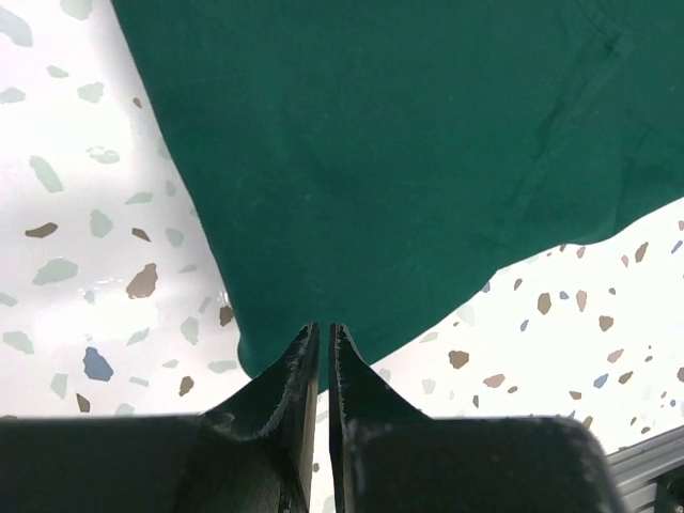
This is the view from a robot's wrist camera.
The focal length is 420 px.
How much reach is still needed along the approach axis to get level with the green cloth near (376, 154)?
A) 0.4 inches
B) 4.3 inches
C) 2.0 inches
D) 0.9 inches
B
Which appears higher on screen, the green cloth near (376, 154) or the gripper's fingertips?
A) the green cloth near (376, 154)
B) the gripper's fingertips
A
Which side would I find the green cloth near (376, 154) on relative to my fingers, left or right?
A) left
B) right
B
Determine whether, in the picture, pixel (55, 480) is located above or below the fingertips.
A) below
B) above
A
